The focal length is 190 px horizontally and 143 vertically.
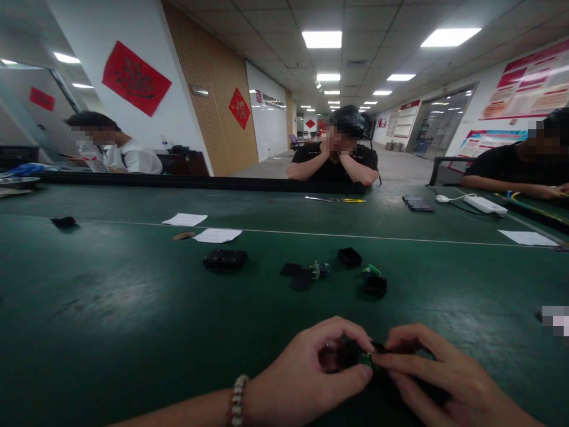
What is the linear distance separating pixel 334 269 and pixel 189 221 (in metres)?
0.481

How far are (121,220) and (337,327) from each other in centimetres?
73.4

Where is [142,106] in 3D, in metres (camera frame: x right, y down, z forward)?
(-1.669, -1.709, 2.528)

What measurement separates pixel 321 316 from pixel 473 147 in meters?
5.015

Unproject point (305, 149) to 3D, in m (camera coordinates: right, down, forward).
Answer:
(0.121, -0.466, 1.022)

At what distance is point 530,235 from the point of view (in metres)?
0.443

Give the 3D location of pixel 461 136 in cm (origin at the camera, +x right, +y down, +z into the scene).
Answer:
(384.6, -224.6, 356.2)

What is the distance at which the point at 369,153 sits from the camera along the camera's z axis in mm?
974

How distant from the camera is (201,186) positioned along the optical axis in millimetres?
906

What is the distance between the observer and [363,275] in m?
0.364

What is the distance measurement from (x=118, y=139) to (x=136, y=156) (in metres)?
0.216

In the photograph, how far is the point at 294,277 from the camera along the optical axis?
1.272 feet

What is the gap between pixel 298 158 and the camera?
1.049 m

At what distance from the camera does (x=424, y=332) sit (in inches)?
7.67

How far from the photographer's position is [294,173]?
941mm

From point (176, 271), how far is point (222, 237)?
0.137 meters

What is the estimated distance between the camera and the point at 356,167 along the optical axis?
88.8 cm

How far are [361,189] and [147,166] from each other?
1.537m
